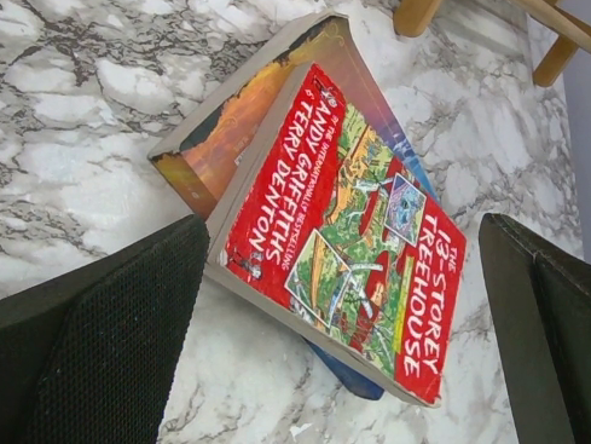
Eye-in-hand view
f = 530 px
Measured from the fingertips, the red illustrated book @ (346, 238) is 6.1 in away.
